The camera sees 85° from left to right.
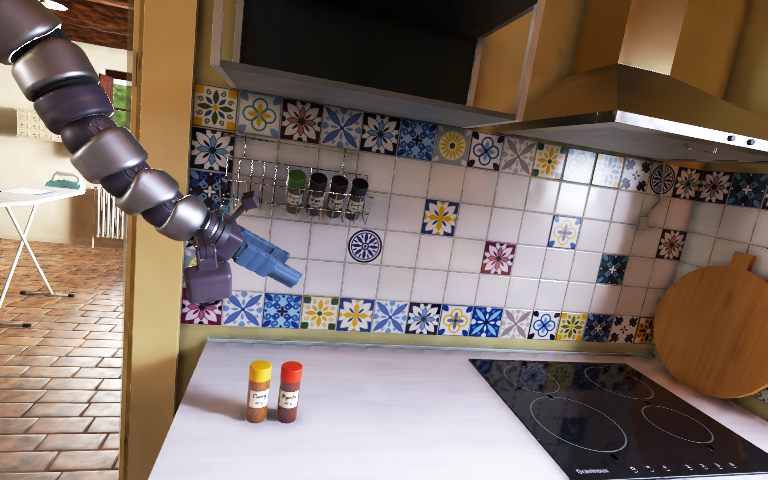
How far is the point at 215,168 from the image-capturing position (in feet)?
3.481

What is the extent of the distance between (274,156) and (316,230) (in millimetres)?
223

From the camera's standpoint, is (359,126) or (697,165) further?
(697,165)

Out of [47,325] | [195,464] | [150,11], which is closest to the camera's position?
[195,464]

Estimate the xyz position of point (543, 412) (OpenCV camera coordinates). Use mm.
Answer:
(386, 417, 1018)

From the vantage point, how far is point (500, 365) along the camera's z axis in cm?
124.2

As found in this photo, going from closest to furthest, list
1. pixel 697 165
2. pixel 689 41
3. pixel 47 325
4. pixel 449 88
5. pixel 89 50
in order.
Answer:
pixel 449 88
pixel 689 41
pixel 697 165
pixel 47 325
pixel 89 50

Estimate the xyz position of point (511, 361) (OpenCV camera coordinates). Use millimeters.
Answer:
(388, 370, 1281)

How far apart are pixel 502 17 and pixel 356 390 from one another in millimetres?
933

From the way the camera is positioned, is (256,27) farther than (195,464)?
Yes

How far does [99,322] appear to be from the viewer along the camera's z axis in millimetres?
3132

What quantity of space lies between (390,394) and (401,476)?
0.267 metres

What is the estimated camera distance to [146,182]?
622 millimetres

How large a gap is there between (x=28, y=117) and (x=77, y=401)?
3.840m

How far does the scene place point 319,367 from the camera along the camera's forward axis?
42.94 inches

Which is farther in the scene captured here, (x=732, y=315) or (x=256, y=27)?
(x=732, y=315)

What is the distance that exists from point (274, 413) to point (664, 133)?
95.4 centimetres

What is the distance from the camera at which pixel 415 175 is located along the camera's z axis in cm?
117.7

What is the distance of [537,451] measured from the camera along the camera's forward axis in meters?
0.875

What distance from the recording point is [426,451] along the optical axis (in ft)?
2.707

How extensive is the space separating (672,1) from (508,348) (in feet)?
3.433

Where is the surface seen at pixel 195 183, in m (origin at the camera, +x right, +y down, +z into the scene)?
(-0.474, -0.142, 1.057)

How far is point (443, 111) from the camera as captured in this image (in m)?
0.921
